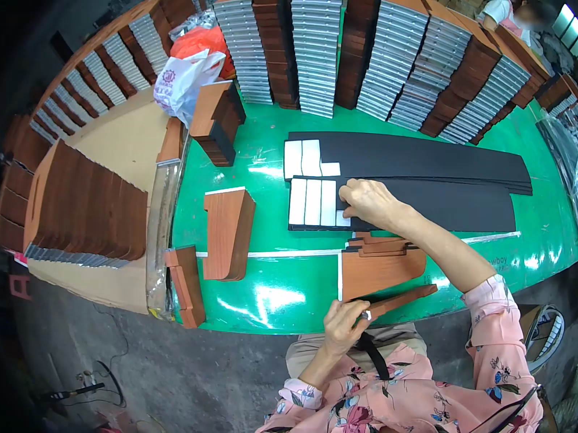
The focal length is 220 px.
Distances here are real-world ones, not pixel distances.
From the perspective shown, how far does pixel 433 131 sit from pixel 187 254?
61.7cm

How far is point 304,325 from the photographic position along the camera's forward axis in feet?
1.232

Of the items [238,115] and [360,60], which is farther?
[238,115]

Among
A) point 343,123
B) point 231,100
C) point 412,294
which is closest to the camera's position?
point 412,294

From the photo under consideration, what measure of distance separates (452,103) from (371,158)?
0.740 feet

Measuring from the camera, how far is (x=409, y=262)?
32.8 cm

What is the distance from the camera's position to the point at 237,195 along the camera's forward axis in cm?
37.2

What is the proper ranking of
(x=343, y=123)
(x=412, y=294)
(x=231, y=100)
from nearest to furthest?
(x=412, y=294) → (x=231, y=100) → (x=343, y=123)

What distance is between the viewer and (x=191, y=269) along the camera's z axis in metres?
0.399

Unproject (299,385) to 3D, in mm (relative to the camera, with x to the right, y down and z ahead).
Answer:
(9, 298, 307)

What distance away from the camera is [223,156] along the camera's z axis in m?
0.439

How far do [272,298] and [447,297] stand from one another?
0.361m

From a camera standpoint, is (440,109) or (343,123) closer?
(440,109)

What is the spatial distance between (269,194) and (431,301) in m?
0.398

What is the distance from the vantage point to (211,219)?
0.366 metres

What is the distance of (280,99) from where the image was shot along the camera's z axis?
0.486m

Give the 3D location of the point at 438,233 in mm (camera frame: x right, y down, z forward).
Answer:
(204, 24, 254)

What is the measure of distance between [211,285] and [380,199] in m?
0.352

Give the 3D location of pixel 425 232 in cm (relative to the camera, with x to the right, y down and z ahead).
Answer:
(18.6, 2.3, 26.2)

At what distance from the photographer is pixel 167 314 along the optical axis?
1.244ft

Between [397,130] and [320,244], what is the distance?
1.085 ft

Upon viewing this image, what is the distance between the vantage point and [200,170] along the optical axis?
0.499 metres
